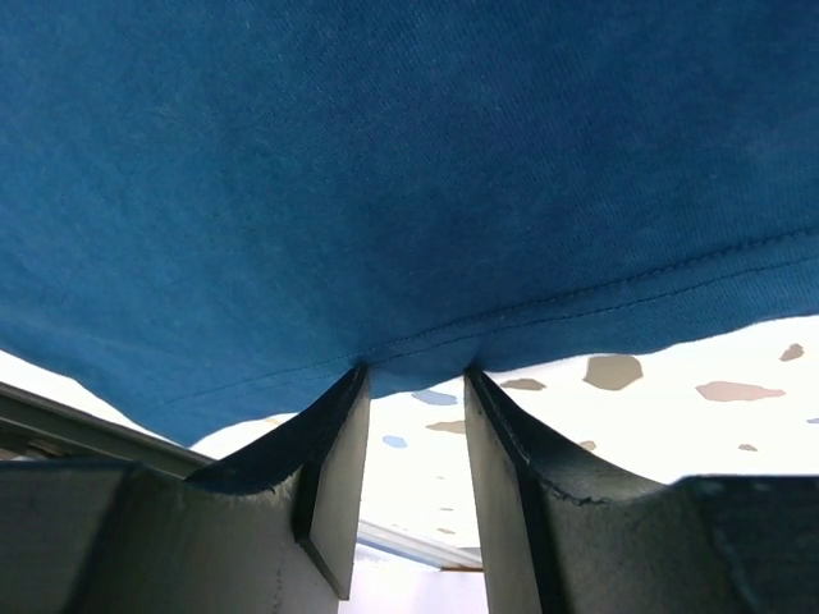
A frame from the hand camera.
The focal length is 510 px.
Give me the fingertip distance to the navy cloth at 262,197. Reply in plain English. The navy cloth at 262,197 sits 6.9 centimetres from the gripper's fingertips.
